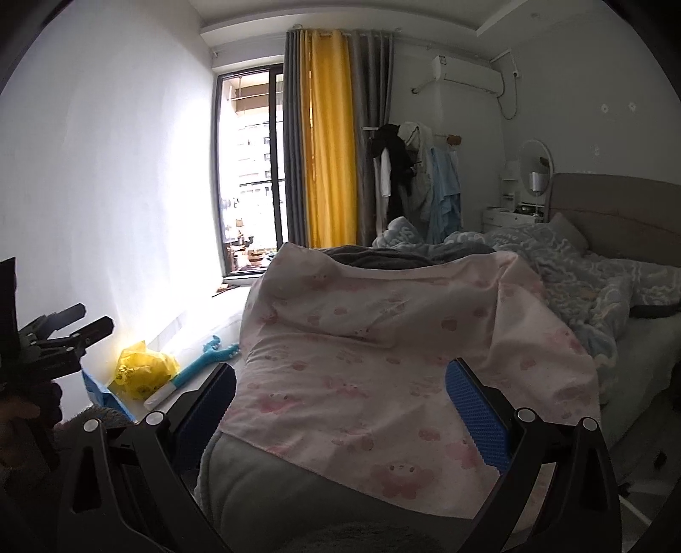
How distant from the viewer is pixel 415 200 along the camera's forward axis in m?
2.140

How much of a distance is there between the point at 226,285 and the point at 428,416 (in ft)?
8.135

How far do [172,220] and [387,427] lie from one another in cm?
187.3

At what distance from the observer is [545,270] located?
2.897 feet

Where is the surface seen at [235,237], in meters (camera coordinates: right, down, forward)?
(-1.163, -0.552, 2.699)

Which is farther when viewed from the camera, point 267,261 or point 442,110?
point 267,261

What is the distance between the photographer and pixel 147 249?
48.65 inches

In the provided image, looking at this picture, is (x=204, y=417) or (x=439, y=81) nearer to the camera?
(x=204, y=417)

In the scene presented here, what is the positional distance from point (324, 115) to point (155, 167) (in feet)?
4.662

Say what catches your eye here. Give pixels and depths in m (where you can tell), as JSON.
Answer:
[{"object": "pink blanket", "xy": [382, 340], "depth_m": 0.500}, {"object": "blue packet", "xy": [100, 394]}, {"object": "blue toy", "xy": [205, 359], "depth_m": 1.171}]

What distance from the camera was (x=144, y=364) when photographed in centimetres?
90.4

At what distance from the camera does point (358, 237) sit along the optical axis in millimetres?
2267

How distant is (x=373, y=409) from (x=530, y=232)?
5.044 feet

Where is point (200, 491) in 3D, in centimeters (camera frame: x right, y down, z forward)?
(-16.5, 24.3, 20.4)

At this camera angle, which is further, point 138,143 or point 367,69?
point 367,69

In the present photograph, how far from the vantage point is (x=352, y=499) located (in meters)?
0.206

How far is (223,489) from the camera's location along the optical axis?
0.705ft

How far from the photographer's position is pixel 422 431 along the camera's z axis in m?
0.282
